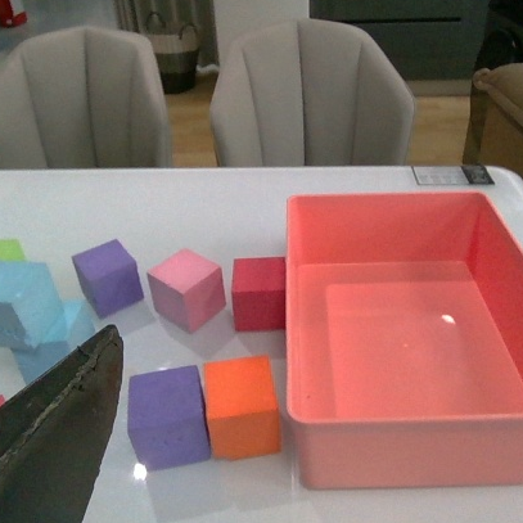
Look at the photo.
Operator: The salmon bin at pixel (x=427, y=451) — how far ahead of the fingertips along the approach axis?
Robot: Approximately 17.8 centimetres
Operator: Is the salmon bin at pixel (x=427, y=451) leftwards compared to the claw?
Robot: No
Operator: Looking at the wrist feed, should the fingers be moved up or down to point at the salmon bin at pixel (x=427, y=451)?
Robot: Down
